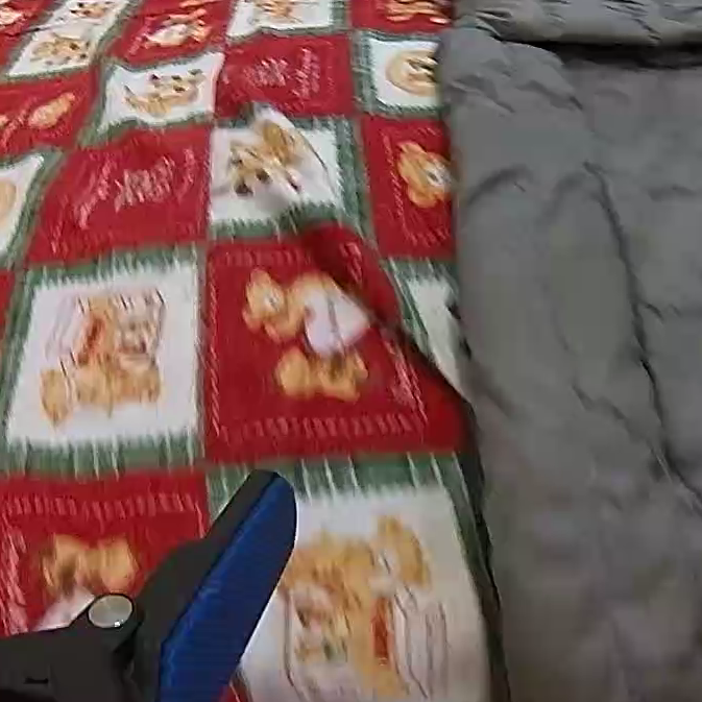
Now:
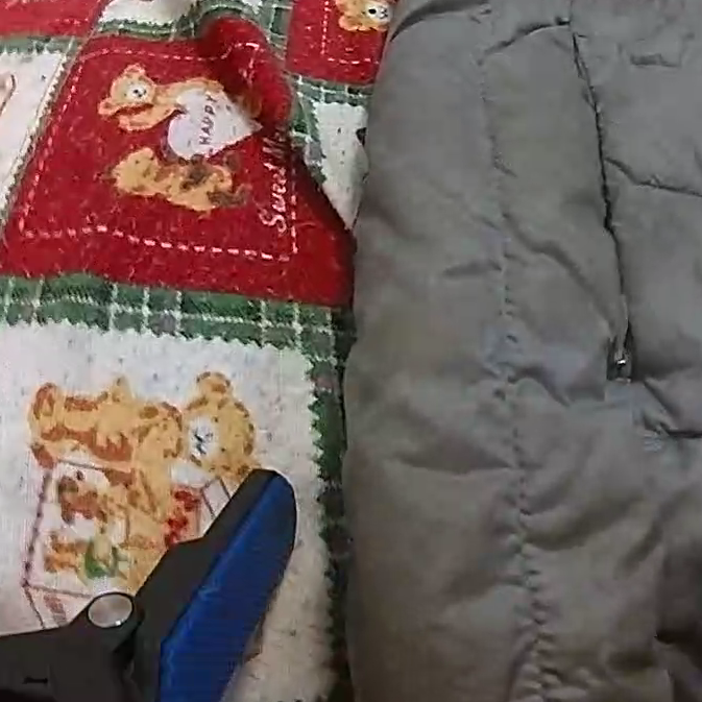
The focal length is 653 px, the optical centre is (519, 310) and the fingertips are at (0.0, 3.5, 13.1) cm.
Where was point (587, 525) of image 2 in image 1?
[647, 586]
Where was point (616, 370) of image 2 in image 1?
[658, 471]
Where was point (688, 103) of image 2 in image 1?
[700, 229]
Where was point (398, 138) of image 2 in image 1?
[485, 328]
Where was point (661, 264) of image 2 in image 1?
[684, 387]
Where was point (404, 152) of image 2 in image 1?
[495, 350]
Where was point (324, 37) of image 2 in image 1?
[400, 213]
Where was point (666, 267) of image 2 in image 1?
[688, 388]
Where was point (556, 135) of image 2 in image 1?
[599, 299]
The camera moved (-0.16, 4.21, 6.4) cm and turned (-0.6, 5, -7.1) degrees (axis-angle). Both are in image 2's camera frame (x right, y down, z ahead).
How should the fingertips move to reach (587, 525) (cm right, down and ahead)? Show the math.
In image 1: (647, 586)
Lens distortion: too large to triangulate
Estimated depth ≈ 11.0 cm
Right of the camera ≈ 1.2 cm
Down from the camera ≈ 3.8 cm
Offset = (right, down, depth) - fingertips = (1.2, 3.8, 11.0) - (0.0, 3.5, 13.1) = (1.2, 0.3, -2.1) cm
Is that point where the fingertips would close? yes
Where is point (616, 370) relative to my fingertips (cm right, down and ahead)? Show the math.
In image 1: (658, 471)
Lens distortion: too large to triangulate
Estimated depth ≈ 13.8 cm
Right of the camera = (x - centre x) · depth / focal length = (616 - 519) · 13.8 / 653 = 2.0 cm
Down from the camera = (y - centre y) · depth / focal length = (370 - 310) · 13.8 / 653 = 1.3 cm
Offset = (right, down, depth) - fingertips = (2.0, 1.3, 13.8) - (0.0, 3.5, 13.1) = (2.0, -2.2, 0.7) cm
Is that point where the fingertips would close? no
